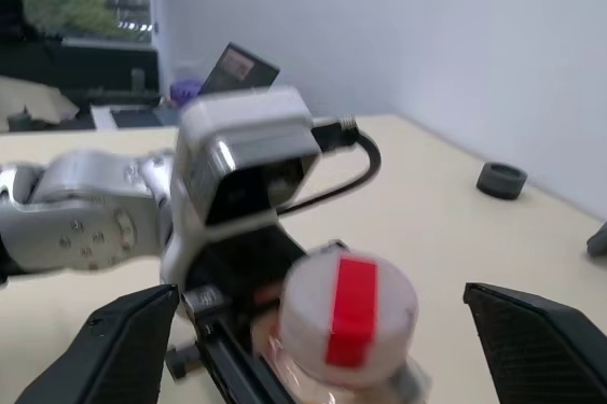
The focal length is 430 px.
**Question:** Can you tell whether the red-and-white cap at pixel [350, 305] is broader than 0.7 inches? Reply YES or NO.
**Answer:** YES

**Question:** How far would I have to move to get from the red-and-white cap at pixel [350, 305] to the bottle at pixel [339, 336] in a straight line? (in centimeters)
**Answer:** 1.0 centimeters

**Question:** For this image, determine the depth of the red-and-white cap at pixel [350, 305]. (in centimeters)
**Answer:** 11.9 centimeters

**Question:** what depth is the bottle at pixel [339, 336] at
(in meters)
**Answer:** 0.113 meters

